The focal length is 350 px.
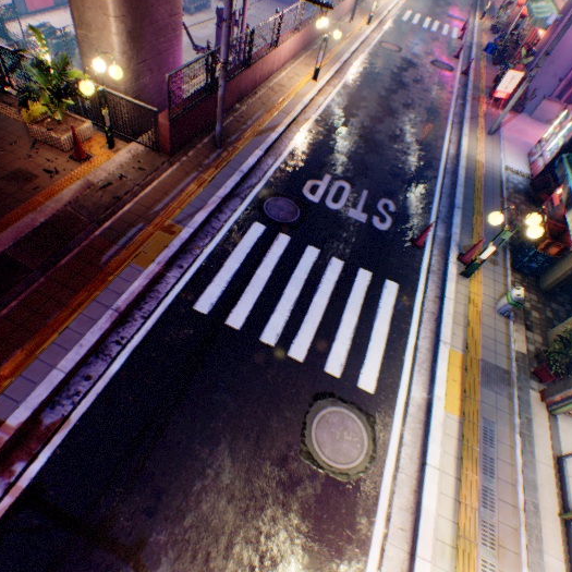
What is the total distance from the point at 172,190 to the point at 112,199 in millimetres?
1503

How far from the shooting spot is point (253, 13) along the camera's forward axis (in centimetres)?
3738

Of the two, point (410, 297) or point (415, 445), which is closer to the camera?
point (415, 445)

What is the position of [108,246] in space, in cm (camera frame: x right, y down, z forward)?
(-390, -86, 748)

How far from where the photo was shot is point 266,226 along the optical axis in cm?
927

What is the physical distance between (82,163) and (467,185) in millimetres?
12100

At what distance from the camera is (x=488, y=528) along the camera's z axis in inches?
229

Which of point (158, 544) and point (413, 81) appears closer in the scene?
point (158, 544)

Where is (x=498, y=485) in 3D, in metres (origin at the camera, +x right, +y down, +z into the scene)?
(3.71, 3.49, 6.28)

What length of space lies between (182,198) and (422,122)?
11.8 m

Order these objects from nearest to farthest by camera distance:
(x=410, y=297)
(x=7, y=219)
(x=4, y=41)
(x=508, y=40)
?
(x=7, y=219), (x=410, y=297), (x=508, y=40), (x=4, y=41)

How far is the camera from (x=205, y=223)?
8793 millimetres

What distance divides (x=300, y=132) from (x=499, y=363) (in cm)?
964

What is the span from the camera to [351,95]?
15.5 meters

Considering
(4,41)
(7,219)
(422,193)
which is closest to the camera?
(7,219)

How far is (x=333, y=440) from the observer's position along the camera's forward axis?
6.30m

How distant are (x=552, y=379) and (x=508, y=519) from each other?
3.46m

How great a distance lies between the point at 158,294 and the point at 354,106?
12.3 metres

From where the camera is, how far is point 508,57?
2145 centimetres

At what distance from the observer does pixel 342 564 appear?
5238 mm

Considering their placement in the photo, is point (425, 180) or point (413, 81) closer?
point (425, 180)

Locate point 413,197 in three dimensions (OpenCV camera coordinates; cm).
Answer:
(416, -291, 1161)

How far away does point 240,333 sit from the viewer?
23.5 ft
